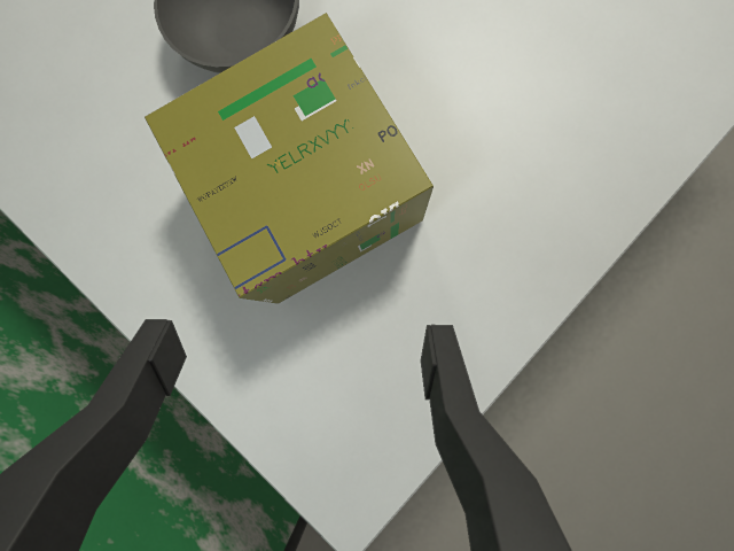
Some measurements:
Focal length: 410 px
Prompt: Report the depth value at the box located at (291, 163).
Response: 27.5 centimetres.

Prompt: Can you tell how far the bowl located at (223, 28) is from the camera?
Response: 39.0 centimetres.

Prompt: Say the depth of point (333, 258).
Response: 30.9 centimetres.

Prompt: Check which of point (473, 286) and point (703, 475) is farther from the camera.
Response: Point (703, 475).

